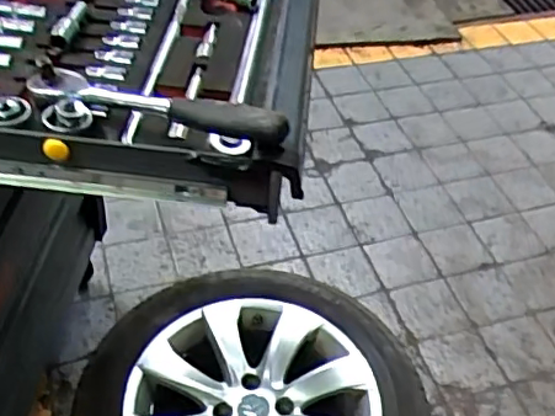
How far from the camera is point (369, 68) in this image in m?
2.158

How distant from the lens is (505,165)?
193.5cm

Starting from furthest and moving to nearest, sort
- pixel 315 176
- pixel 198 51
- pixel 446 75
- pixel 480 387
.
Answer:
pixel 446 75, pixel 315 176, pixel 480 387, pixel 198 51

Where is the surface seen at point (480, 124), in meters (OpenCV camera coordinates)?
(0.606, -0.248, 2.046)

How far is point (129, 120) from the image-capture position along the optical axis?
599 millimetres

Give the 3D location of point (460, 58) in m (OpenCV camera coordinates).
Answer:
(0.600, -0.489, 2.242)

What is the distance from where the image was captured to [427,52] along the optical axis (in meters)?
2.246

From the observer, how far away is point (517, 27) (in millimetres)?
2415

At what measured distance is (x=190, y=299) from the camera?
4.194 ft

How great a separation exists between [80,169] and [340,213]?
4.062 feet

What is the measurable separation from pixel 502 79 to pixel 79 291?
1.476 metres

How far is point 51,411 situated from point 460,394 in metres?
0.822

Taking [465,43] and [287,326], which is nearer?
[287,326]

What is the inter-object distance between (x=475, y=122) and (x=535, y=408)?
92.4 centimetres

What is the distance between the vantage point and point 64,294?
4.922ft

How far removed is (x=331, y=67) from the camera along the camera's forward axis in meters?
2.128

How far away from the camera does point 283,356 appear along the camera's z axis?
126.1 centimetres

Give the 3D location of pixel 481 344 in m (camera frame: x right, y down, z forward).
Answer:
(0.451, 0.300, 1.512)

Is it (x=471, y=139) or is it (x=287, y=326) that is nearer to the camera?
(x=287, y=326)

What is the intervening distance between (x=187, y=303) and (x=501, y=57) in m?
1.514

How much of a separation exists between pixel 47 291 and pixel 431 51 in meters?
1.443

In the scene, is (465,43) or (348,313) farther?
(465,43)

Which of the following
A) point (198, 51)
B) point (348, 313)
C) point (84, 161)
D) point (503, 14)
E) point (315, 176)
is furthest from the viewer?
point (503, 14)
